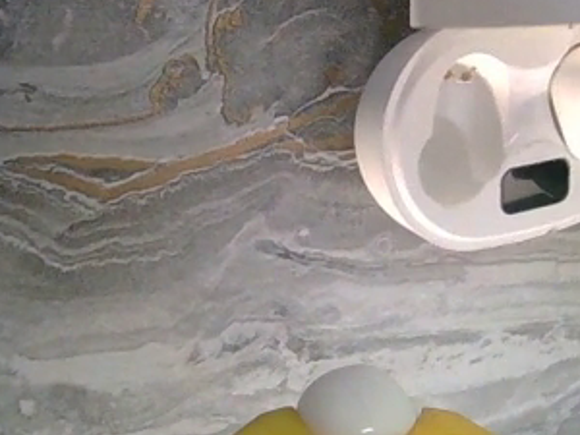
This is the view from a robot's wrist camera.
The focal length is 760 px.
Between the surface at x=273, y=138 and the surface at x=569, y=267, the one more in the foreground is the surface at x=273, y=138.
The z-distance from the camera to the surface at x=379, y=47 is 13.5 cm.
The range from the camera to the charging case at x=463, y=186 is 12.7 cm.
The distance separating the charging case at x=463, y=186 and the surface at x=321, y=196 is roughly 2.6 cm.
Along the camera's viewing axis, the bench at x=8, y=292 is 12.0 cm out.
